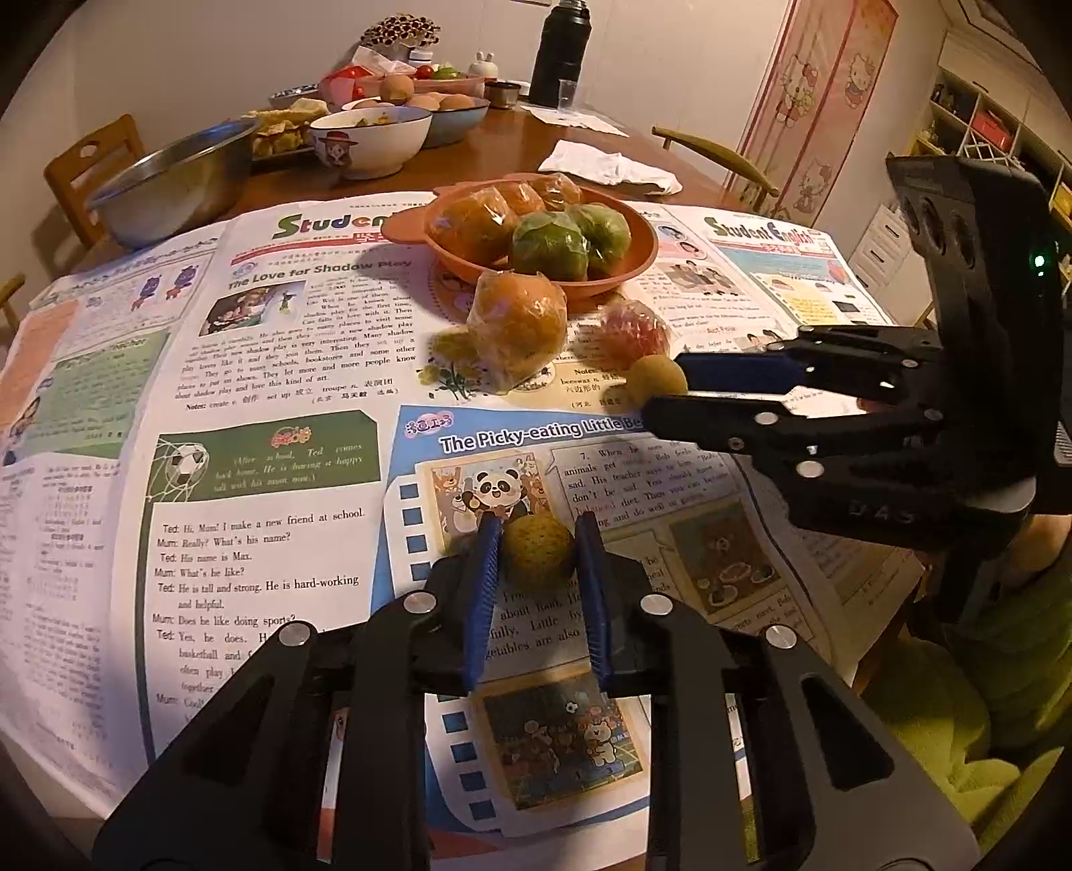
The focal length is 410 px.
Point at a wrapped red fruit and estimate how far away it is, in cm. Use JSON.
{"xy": [634, 331], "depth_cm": 17.6}
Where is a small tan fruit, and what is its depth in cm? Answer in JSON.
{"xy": [537, 550], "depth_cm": 11.0}
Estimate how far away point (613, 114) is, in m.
1.079
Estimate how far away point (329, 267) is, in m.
0.204
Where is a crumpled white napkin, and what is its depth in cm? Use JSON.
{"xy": [610, 167], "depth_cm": 40.1}
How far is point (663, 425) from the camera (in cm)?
14.9
